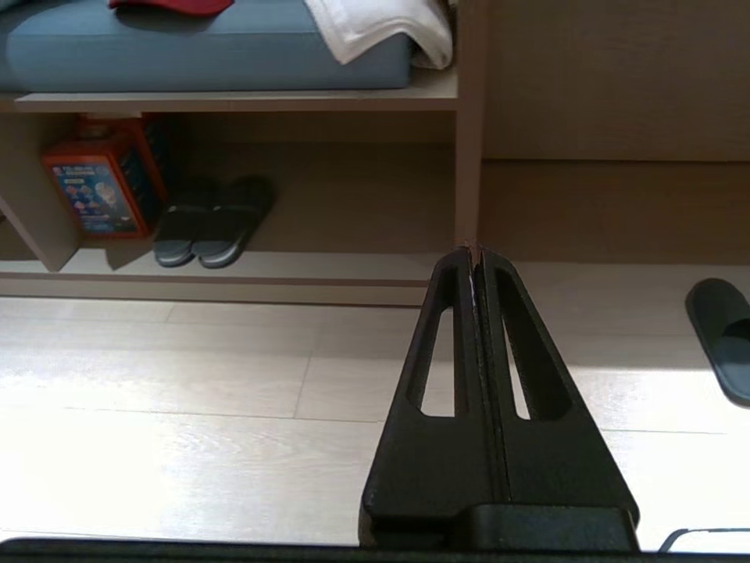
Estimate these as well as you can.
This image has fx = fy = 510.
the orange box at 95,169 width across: 16 centimetres.
